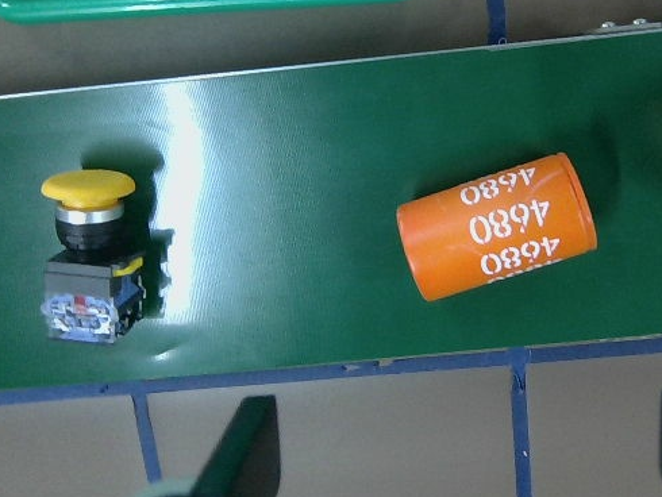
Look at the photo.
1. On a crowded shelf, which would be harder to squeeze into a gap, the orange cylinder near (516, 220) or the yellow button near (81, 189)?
The orange cylinder
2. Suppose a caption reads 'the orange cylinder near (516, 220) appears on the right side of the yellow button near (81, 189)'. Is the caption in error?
No
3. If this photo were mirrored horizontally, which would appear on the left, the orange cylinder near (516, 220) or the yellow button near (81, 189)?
The orange cylinder
